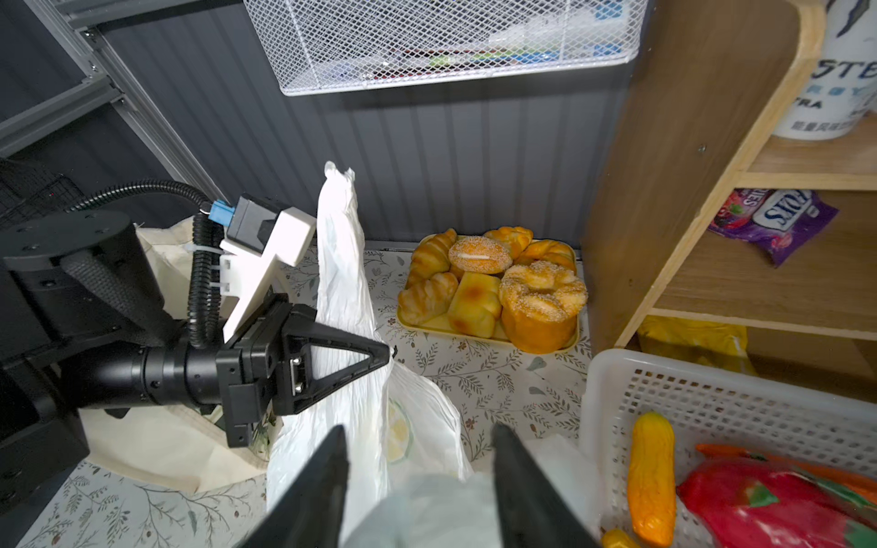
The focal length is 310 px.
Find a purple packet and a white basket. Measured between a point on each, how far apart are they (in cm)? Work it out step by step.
Purple packet: pixel (774, 219), depth: about 32.0 cm
White basket: pixel (336, 44), depth: about 33.0 cm
Gap across the image: about 49.3 cm
Depth gap = 33.0 - 32.0 = 1.0 cm
Distance = sqrt(gap across the image^2 + depth gap^2) = sqrt(49.3^2 + 1.0^2) = 49.3 cm
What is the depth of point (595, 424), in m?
0.320
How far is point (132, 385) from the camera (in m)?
0.197
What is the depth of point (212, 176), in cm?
72.3
